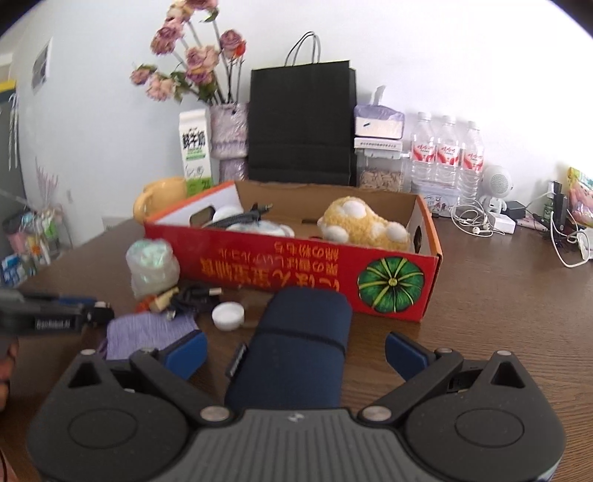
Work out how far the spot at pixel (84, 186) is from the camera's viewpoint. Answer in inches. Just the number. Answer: 43.6
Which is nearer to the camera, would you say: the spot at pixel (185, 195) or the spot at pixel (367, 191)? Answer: spot at pixel (367, 191)
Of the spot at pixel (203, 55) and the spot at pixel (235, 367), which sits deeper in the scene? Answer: spot at pixel (203, 55)
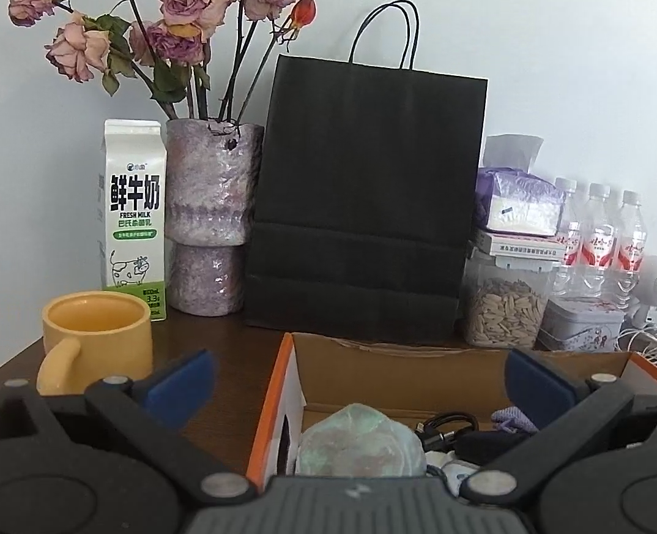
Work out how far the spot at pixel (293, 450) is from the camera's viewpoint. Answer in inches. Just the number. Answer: 12.0
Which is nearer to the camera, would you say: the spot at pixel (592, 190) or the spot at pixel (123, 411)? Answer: spot at pixel (123, 411)
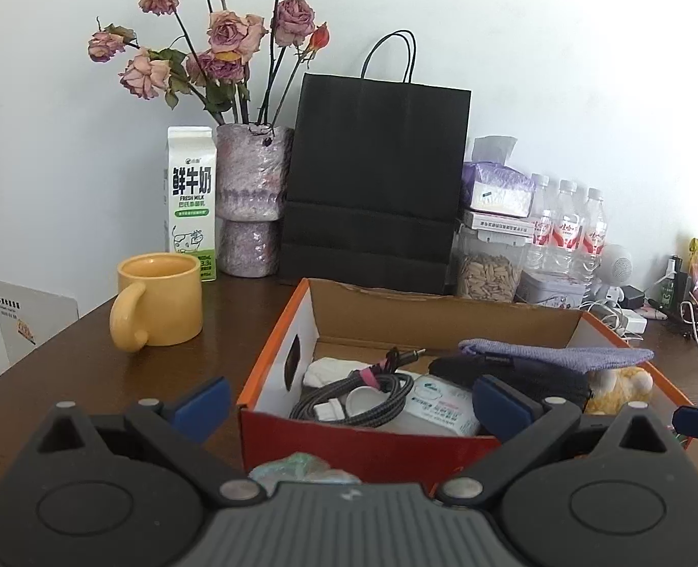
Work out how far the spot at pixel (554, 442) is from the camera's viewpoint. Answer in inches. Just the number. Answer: 2.8
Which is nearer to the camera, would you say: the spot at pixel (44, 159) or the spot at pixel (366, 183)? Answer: spot at pixel (366, 183)
